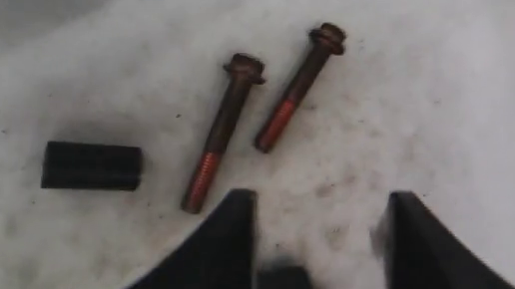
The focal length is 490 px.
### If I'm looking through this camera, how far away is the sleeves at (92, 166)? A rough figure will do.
18 centimeters

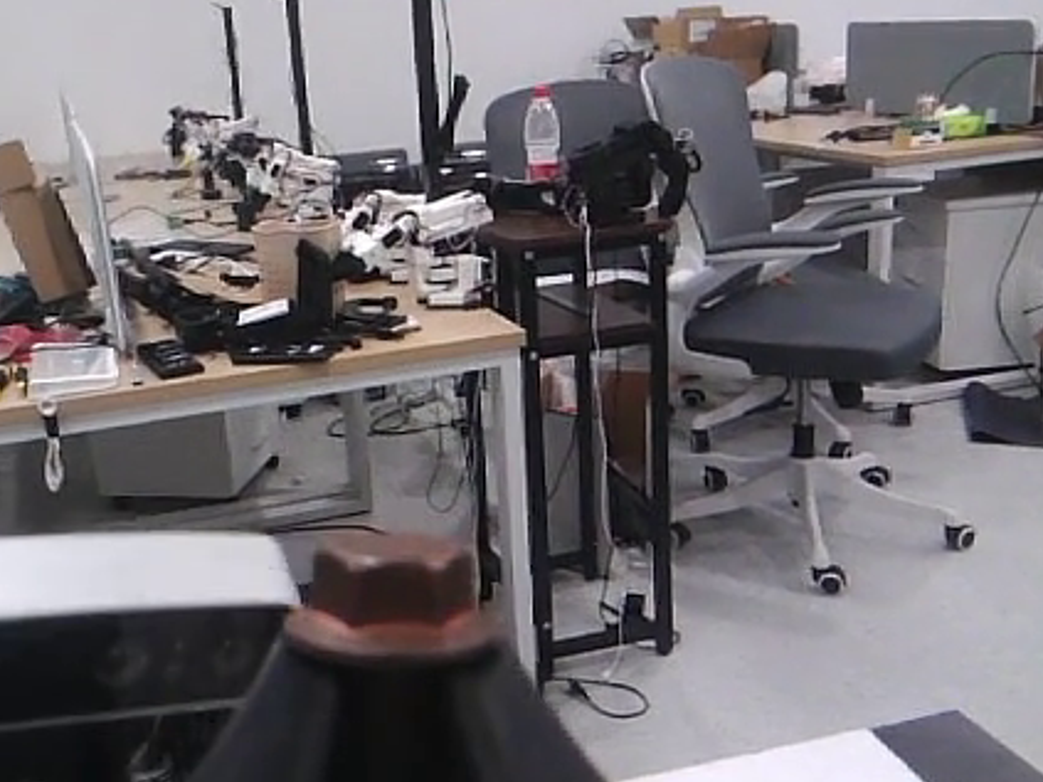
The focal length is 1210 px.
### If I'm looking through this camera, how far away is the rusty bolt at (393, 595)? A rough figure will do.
11 centimeters

